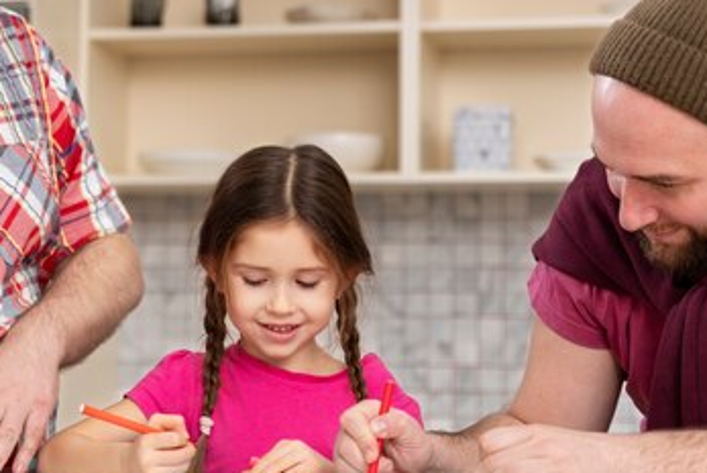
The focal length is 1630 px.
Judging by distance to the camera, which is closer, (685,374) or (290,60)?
(685,374)

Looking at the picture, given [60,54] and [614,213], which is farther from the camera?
[60,54]

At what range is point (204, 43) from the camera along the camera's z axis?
385 cm

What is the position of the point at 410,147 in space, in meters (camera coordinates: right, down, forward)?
(0.12, -0.19, 3.59)

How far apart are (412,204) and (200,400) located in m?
1.82

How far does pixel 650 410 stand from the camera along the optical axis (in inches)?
76.7

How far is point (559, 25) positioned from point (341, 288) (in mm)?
1566

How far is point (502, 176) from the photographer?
358cm

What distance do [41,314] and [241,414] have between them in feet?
1.09

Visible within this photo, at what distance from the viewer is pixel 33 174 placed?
202 centimetres

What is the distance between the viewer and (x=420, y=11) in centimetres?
366

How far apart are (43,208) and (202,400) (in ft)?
1.09

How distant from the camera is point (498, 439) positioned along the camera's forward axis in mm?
1565

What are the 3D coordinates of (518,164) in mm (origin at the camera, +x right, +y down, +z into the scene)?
(388, -171, 3868)

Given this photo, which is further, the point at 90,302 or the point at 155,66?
the point at 155,66

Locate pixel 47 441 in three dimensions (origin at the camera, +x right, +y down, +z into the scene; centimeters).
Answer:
(-36, 24, 194)

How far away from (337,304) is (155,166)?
164 cm

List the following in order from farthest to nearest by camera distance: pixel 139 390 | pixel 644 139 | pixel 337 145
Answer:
pixel 337 145
pixel 139 390
pixel 644 139

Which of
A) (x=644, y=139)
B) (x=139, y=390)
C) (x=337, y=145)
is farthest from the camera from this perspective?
(x=337, y=145)

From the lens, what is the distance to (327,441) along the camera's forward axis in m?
2.11

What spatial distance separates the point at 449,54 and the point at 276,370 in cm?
189

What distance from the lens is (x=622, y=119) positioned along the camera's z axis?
5.77 feet

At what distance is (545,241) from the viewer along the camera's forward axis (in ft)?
6.70
